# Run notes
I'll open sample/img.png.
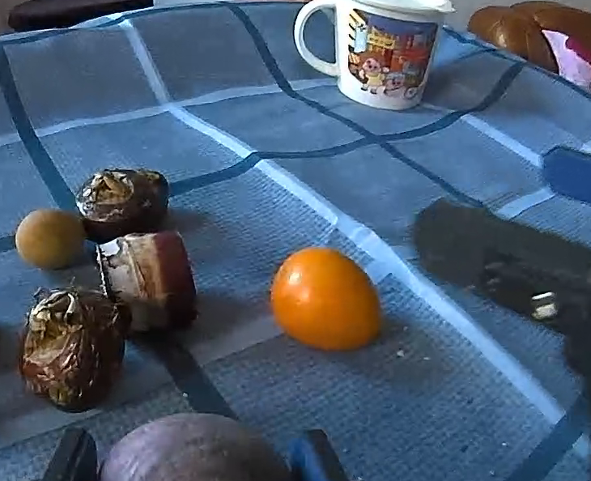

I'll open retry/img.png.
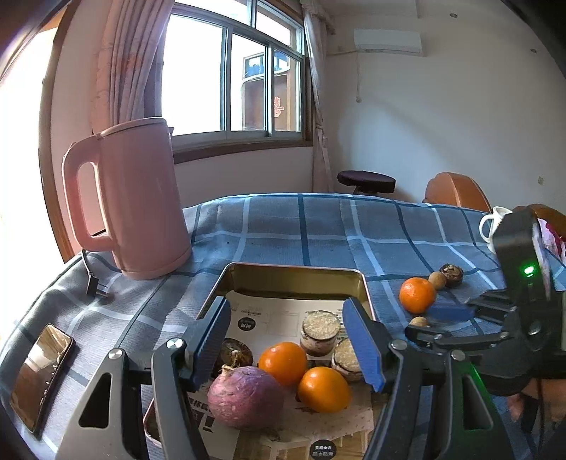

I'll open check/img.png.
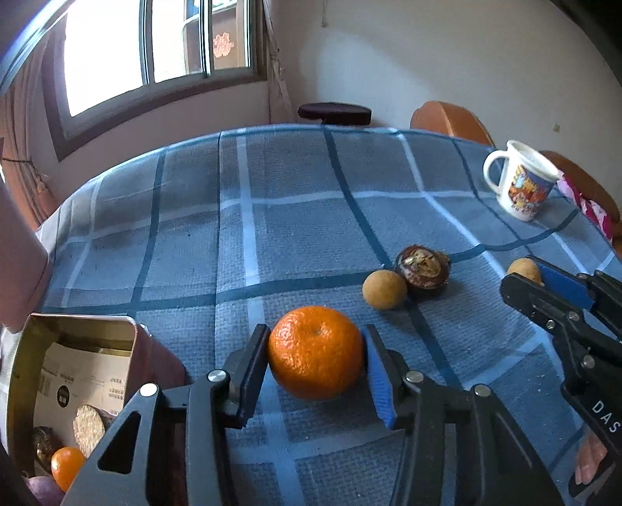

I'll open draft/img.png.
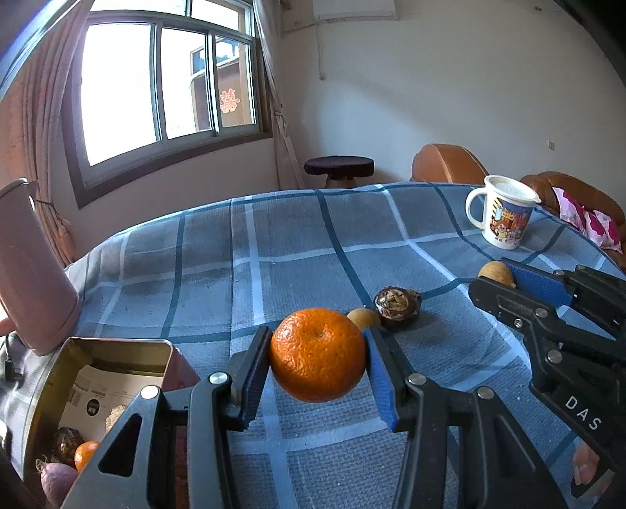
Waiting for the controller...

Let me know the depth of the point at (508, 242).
approx. 28.6cm
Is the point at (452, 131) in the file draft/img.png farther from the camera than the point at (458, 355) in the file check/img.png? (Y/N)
Y
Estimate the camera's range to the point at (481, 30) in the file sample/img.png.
approx. 227.5cm
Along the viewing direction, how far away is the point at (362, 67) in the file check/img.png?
approx. 162.0cm
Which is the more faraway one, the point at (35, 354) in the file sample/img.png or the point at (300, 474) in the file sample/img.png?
the point at (35, 354) in the file sample/img.png
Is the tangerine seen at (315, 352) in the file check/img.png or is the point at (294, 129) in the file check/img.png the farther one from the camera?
the point at (294, 129) in the file check/img.png
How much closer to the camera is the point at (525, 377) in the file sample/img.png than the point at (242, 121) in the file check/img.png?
142.3cm
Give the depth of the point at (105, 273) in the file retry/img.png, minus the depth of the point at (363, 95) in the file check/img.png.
-156.7cm
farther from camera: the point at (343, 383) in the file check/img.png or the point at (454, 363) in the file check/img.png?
the point at (454, 363) in the file check/img.png
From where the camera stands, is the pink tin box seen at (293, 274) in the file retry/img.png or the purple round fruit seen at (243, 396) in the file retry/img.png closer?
the purple round fruit
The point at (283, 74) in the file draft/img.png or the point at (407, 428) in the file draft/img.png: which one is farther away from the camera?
the point at (283, 74) in the file draft/img.png
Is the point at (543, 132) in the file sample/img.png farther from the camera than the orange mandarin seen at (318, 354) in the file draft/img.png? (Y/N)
Y
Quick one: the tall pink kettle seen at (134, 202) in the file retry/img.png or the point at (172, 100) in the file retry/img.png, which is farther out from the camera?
the point at (172, 100) in the file retry/img.png
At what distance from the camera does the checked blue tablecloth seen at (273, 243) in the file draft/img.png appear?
approx. 30.2cm
